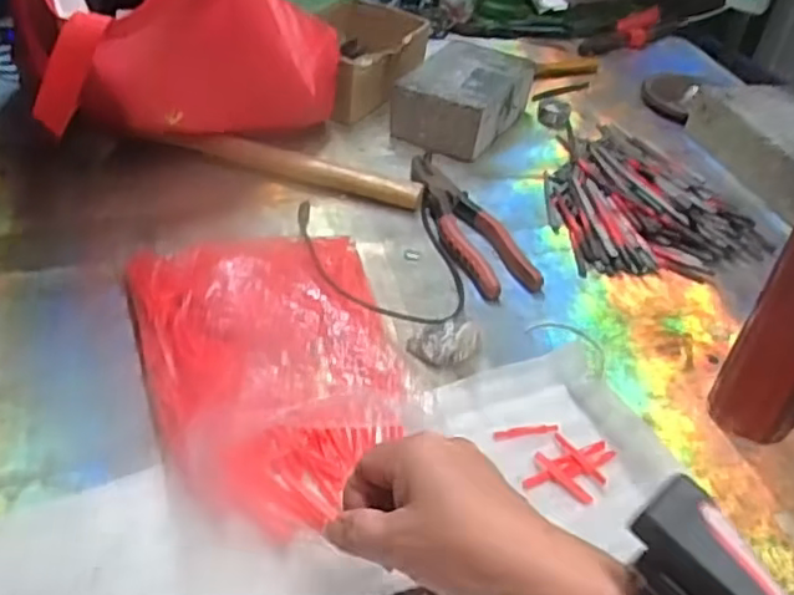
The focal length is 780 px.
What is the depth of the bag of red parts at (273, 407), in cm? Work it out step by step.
Opposite edges: (149, 399), (425, 401)
Actual span parallel to the image plane ≈ 18.5 cm
Apparent span = sqrt((425 - 149)^2 + (401 - 399)^2) = 276 px
Depth = focal length * actual span / apparent span = 780 * 18.5 / 276 = 52.3 cm
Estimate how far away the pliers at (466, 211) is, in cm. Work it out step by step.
Opposite edges: (424, 153), (535, 294)
Actual span parallel to the image plane ≈ 15.9 cm
Apparent span = sqrt((535 - 424)^2 + (294 - 153)^2) = 179 px
Depth = focal length * actual span / apparent span = 780 * 15.9 / 179 = 69.3 cm
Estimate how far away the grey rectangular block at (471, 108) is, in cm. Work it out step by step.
Opposite edges: (397, 80), (519, 117)
Actual span parallel to the image plane ≈ 13.6 cm
Apparent span = sqrt((519 - 397)^2 + (117 - 80)^2) = 127 px
Depth = focal length * actual span / apparent span = 780 * 13.6 / 127 = 83.5 cm
